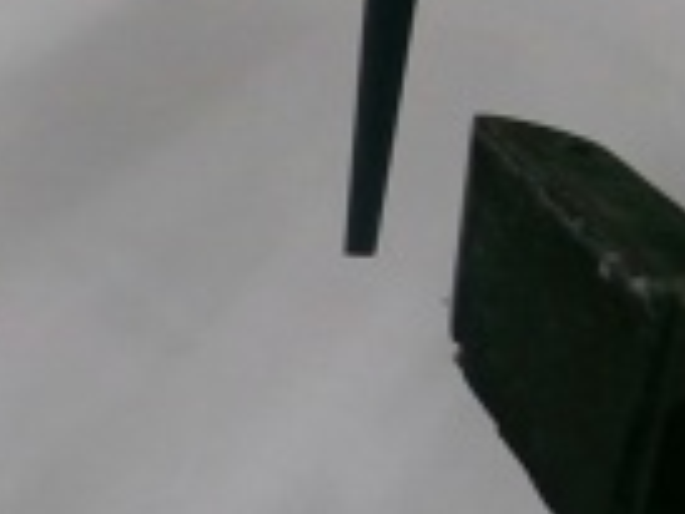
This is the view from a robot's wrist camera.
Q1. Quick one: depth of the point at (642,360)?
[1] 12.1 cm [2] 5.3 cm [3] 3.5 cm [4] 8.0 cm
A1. 4

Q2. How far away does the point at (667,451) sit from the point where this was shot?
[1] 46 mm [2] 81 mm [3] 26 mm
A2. 2

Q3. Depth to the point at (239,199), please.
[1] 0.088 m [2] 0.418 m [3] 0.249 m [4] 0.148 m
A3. 3

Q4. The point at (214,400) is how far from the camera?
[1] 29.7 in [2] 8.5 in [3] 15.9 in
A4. 2

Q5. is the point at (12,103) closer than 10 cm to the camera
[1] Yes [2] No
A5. 2

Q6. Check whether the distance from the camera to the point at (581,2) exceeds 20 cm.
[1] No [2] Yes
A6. 2

